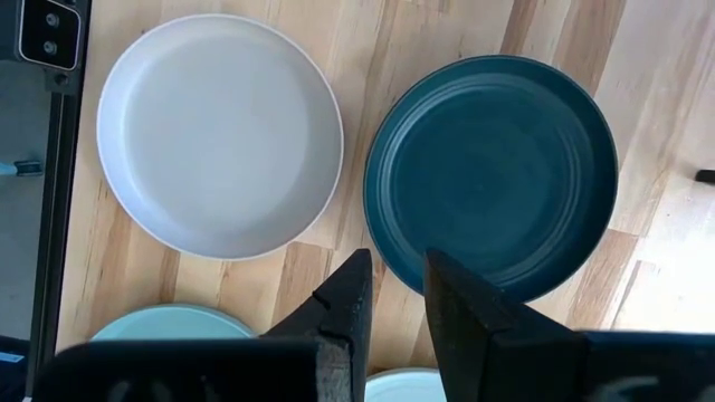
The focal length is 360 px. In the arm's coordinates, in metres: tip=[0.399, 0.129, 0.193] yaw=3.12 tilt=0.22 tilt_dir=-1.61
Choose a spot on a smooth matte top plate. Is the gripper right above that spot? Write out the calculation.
Smooth matte top plate: at (493, 172)
Going straight down, the gripper lands at: (378, 194)
Gap right in the picture ≈ 0.096 m
Gap up in the picture ≈ 0.017 m
Picture right, in the arm's axes = (cos(yaw), sin(yaw)) = (cos(3.12), sin(3.12)) = (-1.000, 0.022)
Picture up, in the arm's axes = (-sin(yaw), cos(yaw)) = (-0.022, -1.000)
Move = gap right * picture right + gap up * picture up = 0.096 * (-1.000, 0.022) + 0.017 * (-0.022, -1.000) = (-0.096, -0.015) m
New position = tip + move = (0.399, 0.129) + (-0.096, -0.015) = (0.303, 0.114) m
Length of the move = sqrt((-0.096)^2 + (-0.015)^2) = 0.097 m
Lined up (within 0.02 m)? 0.097 >= 0.02, so no
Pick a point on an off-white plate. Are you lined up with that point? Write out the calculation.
Off-white plate: at (219, 126)
Going straight down, the gripper lands at: (378, 194)
Gap right in the picture ≈ -0.128 m
Gap up in the picture ≈ 0.053 m
Picture right, in the arm's axes = (cos(yaw), sin(yaw)) = (cos(3.12), sin(3.12)) = (-1.000, 0.022)
Picture up, in the arm's axes = (-sin(yaw), cos(yaw)) = (-0.022, -1.000)
Move = gap right * picture right + gap up * picture up = -0.128 * (-1.000, 0.022) + 0.053 * (-0.022, -1.000) = (0.127, -0.056) m
New position = tip + move = (0.399, 0.129) + (0.127, -0.056) = (0.526, 0.073) m
Length of the move = sqrt(0.127^2 + (-0.056)^2) = 0.139 m
Lined up (within 0.02 m)? 0.139 >= 0.02, so no
